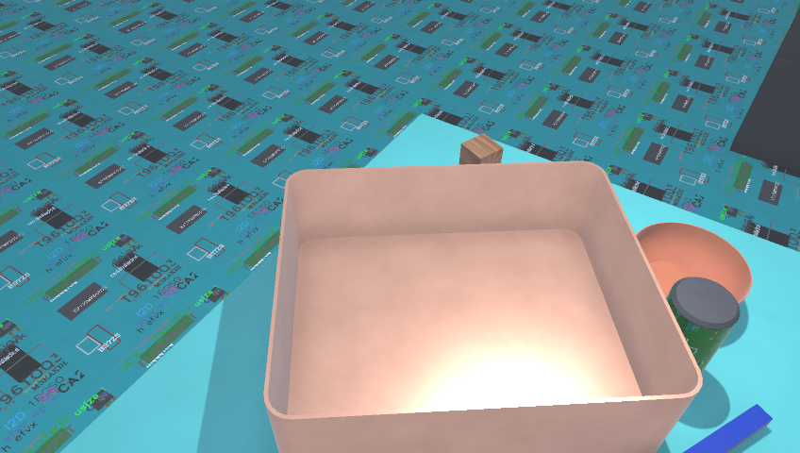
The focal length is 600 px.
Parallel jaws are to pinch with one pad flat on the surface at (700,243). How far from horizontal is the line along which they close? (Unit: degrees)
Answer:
13
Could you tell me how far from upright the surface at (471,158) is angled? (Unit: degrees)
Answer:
1
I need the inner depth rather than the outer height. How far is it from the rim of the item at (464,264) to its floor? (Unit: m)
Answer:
0.12
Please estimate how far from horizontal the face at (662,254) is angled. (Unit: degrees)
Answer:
48
